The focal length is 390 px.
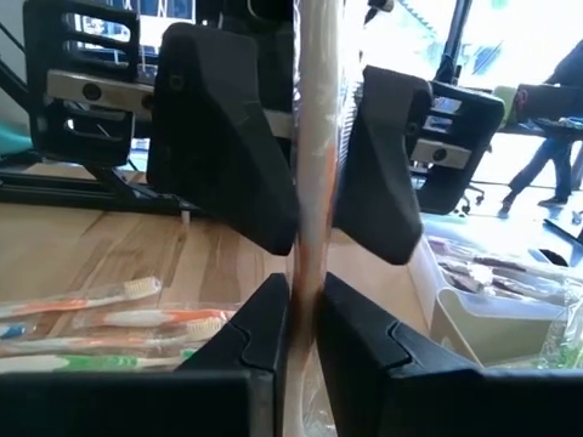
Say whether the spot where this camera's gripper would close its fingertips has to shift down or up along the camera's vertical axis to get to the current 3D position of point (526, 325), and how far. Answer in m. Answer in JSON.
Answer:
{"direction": "down", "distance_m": 0.068}

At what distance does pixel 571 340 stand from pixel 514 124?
89.28 inches

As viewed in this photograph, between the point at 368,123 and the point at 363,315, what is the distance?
0.069m

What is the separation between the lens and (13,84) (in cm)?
48.1

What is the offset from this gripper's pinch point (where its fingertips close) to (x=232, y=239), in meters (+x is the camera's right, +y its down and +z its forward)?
(-0.083, 0.010, 0.413)

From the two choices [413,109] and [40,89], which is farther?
[413,109]

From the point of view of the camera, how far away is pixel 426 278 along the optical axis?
41.1 cm

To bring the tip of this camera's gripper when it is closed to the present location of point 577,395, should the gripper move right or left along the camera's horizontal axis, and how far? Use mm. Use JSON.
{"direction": "right", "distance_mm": 21}

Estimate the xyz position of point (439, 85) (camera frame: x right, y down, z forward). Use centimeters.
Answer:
(5.9, -5.3, 16.1)

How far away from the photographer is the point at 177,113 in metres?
0.129

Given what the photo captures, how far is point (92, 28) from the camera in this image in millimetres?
137

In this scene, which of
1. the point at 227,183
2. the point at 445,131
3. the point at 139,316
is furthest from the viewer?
the point at 139,316

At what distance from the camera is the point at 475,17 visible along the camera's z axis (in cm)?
321.7

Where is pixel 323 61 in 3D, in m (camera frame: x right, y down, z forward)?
(0.006, -0.031, 0.077)

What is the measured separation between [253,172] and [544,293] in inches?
14.38

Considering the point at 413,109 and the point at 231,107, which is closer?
the point at 231,107

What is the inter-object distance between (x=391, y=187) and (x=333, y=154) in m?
0.025

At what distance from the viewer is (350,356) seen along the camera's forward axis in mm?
74

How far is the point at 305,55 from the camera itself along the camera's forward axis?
78 mm

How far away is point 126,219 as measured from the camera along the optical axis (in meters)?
0.537

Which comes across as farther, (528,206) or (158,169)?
(528,206)

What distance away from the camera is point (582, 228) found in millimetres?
2884

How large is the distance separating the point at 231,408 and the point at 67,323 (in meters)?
0.362

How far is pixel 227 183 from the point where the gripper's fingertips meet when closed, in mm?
35

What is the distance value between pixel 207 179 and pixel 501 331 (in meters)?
0.302

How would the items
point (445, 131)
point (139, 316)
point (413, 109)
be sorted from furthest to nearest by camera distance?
point (139, 316)
point (445, 131)
point (413, 109)

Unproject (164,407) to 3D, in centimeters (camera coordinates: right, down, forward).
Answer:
(-1.1, 1.7, 3.4)
